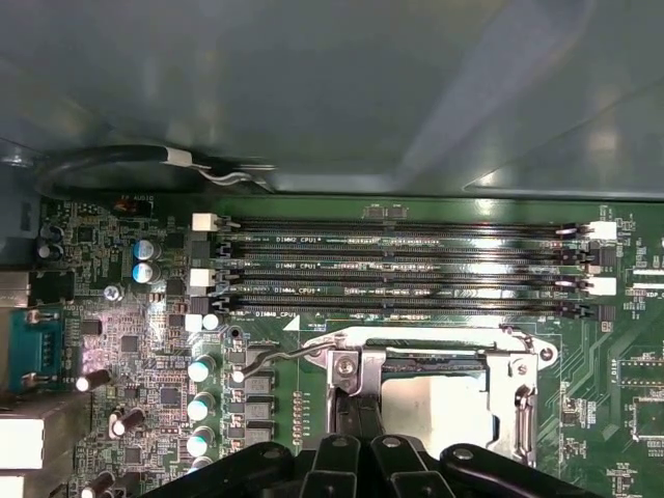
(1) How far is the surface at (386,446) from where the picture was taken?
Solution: 10.9cm
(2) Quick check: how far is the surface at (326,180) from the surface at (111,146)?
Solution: 7.5cm
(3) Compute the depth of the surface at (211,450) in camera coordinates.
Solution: 16.6cm
